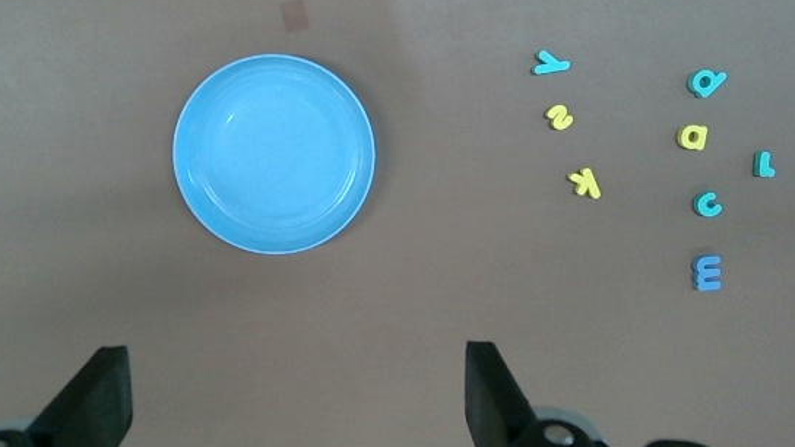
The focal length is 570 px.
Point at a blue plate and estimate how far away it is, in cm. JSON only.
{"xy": [276, 154], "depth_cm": 57.4}
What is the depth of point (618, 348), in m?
0.597
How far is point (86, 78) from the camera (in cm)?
57.5
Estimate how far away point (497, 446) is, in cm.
12.0
